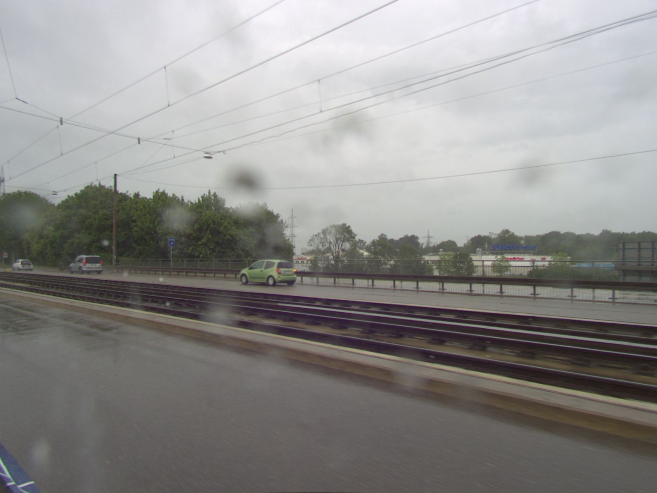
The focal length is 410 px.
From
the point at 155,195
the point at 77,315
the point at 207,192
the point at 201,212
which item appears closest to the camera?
the point at 77,315

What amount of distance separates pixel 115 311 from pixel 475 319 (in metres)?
8.55

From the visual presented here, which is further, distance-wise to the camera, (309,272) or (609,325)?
(309,272)

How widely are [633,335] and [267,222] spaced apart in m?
65.9

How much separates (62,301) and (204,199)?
129 ft

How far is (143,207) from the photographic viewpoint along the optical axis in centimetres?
5381

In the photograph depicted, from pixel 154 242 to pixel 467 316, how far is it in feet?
154

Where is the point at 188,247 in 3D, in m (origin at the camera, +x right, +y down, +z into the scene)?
(-15.90, 0.06, 46.08)

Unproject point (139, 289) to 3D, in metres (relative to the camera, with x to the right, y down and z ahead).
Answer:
(-8.01, 1.78, 17.13)

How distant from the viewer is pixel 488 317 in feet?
30.8

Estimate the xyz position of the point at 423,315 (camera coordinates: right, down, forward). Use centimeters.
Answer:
(246, 175, 1073)

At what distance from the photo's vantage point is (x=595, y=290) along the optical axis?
18427 mm

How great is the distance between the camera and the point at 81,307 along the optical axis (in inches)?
419

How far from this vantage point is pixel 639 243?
34650 millimetres

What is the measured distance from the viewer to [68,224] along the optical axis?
205 ft

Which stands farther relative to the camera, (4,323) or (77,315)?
(77,315)

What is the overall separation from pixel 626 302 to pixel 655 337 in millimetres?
9926

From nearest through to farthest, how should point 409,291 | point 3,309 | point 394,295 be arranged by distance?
point 3,309
point 394,295
point 409,291

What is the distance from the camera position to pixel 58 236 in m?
60.9

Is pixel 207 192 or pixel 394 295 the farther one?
pixel 207 192

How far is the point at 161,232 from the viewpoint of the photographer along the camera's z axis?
44.8m

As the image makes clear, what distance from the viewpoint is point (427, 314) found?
404 inches

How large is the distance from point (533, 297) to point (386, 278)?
280 inches
